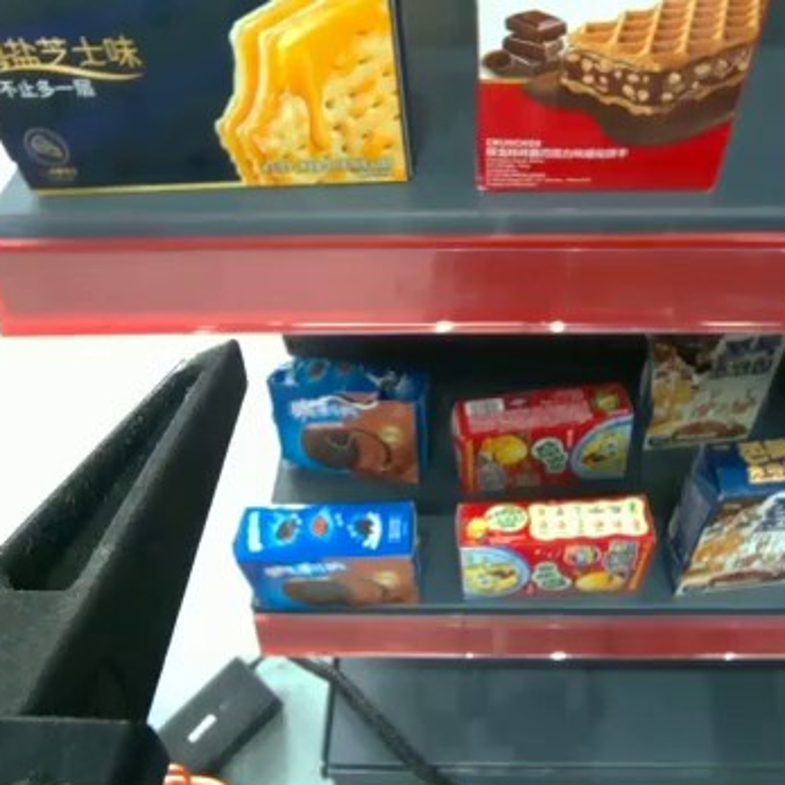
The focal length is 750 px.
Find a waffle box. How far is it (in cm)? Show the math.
Position in the image: (611, 75)
Edges: (480, 95), (738, 95)
Size in the image = 738 − 480 = 258 px
Actual size ≈ 8.9 cm
Depth = focal length × actual size / size in the image = 750 × 8.9 / 258 = 25.9 cm
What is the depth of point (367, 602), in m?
0.598
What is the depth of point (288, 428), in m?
0.633
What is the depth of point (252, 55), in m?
0.249
